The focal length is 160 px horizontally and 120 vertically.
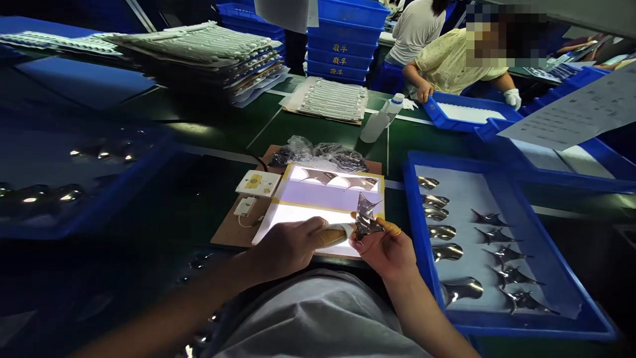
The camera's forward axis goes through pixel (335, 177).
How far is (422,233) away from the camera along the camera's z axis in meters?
0.38

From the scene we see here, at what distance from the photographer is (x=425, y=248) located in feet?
1.18

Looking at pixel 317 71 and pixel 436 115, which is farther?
pixel 317 71

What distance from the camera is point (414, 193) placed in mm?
446

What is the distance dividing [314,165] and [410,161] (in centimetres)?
30.9

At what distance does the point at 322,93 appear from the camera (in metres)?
0.82

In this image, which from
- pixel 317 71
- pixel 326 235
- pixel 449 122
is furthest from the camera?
pixel 317 71

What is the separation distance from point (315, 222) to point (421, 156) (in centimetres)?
46.2

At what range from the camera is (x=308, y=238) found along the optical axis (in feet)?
0.72

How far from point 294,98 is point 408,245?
0.87m

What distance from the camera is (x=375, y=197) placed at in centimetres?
44.1

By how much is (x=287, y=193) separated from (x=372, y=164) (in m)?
0.31

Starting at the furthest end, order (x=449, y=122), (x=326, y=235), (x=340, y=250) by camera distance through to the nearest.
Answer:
(x=449, y=122) > (x=340, y=250) > (x=326, y=235)

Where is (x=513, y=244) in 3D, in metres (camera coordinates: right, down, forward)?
(0.521, 0.260, 0.465)

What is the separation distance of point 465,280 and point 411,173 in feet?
1.23

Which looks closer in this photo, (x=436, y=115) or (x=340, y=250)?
(x=340, y=250)

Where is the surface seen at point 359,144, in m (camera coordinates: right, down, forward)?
(0.106, -0.192, 0.692)

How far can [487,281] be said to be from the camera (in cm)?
39.9

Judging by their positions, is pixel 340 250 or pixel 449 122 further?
pixel 449 122

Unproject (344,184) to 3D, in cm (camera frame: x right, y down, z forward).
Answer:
(2.5, 2.5, 45.5)

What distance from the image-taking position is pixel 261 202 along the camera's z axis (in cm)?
42.5

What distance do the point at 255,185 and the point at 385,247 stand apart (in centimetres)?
34.6

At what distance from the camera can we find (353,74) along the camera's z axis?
0.95 meters
